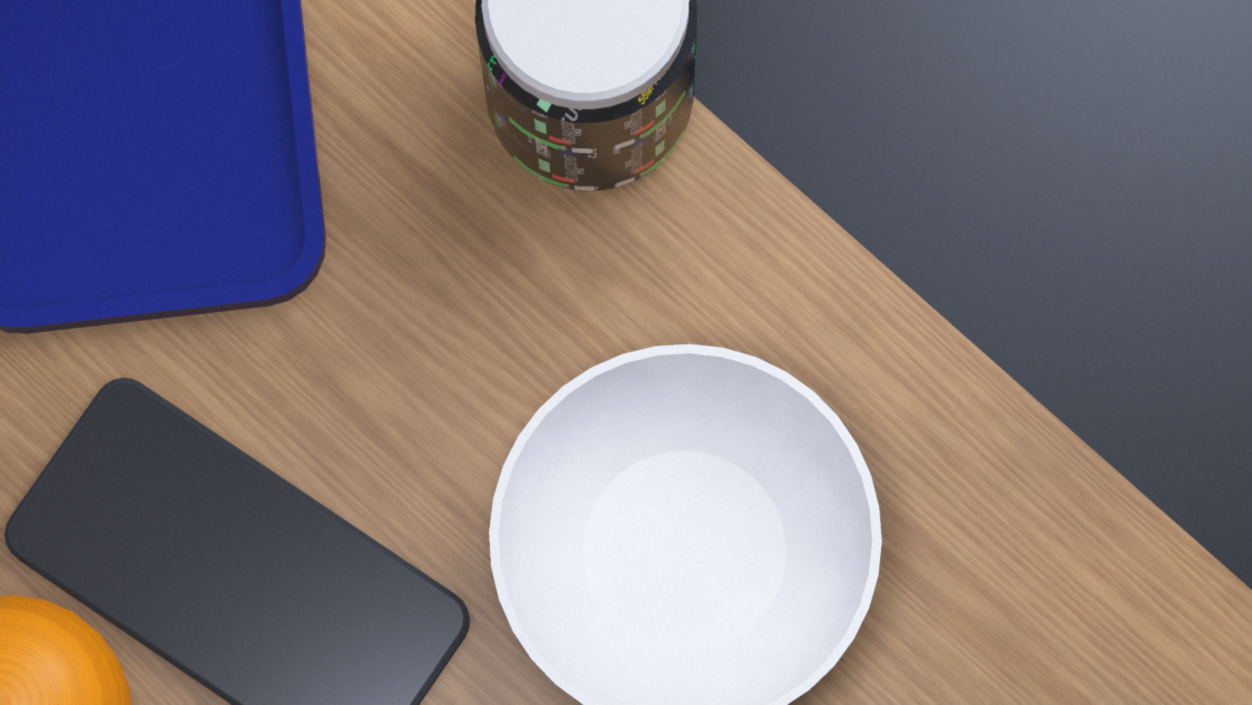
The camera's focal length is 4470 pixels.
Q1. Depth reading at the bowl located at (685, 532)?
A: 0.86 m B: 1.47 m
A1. B

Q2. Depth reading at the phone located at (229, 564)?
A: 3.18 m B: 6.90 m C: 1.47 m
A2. C

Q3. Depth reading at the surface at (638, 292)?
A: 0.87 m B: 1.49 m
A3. B

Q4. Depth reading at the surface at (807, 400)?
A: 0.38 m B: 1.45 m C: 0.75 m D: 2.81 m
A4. B

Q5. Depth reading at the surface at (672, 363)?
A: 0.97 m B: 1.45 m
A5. B

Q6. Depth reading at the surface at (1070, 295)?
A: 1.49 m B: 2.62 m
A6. A

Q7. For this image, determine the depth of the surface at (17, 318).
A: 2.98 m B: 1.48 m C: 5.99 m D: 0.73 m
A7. B

